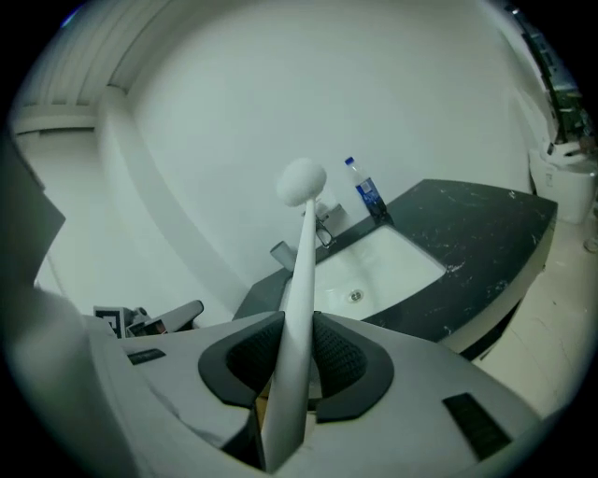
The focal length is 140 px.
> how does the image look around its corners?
the corners are black because of the round fisheye view.
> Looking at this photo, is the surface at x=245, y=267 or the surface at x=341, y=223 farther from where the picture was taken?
The surface at x=245, y=267
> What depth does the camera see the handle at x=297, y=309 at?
4.0 inches
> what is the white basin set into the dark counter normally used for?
it's normally used for washing things like hands or dishes.
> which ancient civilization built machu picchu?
the inca civilization built machu picchu in the 15th century.
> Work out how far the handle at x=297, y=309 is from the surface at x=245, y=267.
30.4 inches
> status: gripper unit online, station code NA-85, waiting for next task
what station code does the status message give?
NA-85
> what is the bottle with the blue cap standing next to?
the sink
